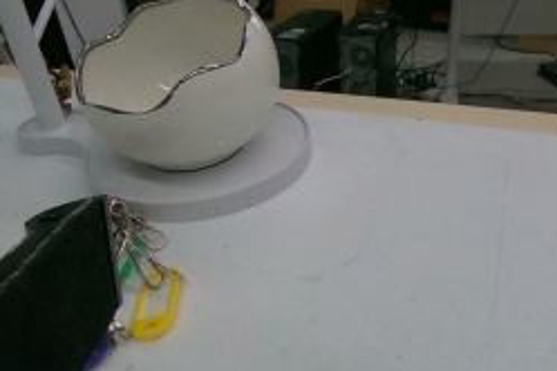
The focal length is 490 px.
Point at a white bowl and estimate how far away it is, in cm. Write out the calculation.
Position in the image: (189, 115)
Endpoints: (107, 139), (262, 23)
Apparent span = sqrt((262 - 107)**2 + (139 - 23)**2) = 194 px
Physical span ~ 12.1 cm
Distance = focal length * physical span / apparent span = 490 * 12.1 / 194 = 30.6 cm
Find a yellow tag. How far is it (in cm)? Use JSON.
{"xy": [148, 325], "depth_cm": 23.5}
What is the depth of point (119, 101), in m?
0.349
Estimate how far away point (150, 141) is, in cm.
29.1
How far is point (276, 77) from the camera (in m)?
0.324
